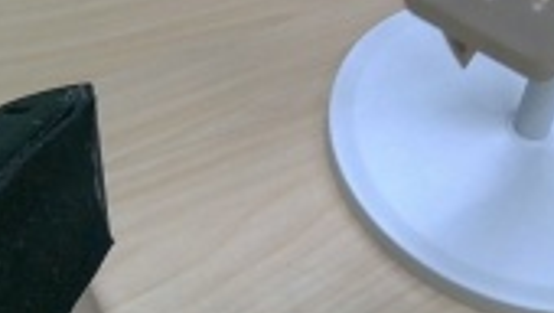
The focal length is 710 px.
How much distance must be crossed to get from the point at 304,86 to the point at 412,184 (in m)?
0.088

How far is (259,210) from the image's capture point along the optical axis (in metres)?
0.336

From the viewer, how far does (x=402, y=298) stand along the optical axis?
308 millimetres

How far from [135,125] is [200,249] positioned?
8.1 centimetres

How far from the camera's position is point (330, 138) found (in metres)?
0.350

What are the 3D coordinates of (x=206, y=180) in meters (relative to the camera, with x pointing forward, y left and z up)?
(0.345, 0.032, -0.011)

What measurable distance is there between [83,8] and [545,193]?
0.277m

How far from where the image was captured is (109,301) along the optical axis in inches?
12.08

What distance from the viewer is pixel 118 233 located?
1.072ft

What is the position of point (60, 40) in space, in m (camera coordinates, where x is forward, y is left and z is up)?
(0.403, 0.118, 0.064)

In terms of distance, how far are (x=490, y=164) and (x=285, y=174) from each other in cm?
10.1

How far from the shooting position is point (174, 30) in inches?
16.15

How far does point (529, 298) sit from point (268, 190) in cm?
12.9

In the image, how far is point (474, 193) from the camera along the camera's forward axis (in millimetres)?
329

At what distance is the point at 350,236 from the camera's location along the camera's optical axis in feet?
1.072

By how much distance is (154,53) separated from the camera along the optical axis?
399mm

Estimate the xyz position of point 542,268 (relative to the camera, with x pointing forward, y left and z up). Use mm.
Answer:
(305, -118, -50)

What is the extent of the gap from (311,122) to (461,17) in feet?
0.459
